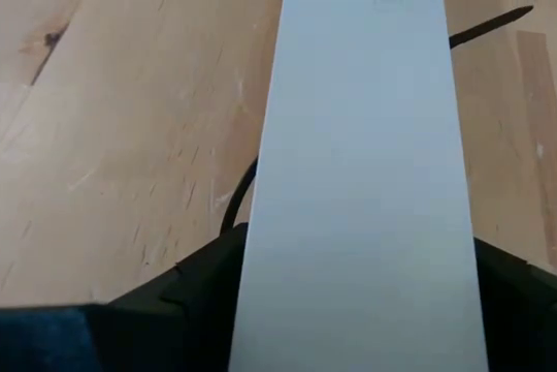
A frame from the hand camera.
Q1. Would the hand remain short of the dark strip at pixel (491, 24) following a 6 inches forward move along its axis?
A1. No

